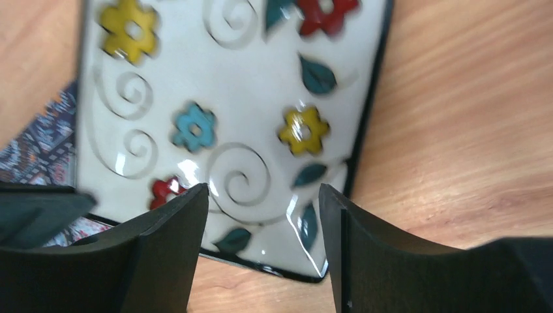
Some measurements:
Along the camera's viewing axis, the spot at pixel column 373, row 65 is 17.1 centimeters out.
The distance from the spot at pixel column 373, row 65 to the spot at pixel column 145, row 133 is 16.8 centimeters.
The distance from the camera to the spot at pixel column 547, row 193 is 14.7 centimeters.
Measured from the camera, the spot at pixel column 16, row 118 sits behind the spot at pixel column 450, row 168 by 17.1 centimeters.
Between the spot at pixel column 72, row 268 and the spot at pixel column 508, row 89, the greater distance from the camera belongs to the spot at pixel column 508, row 89.
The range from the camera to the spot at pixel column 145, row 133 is 21.2 centimeters.
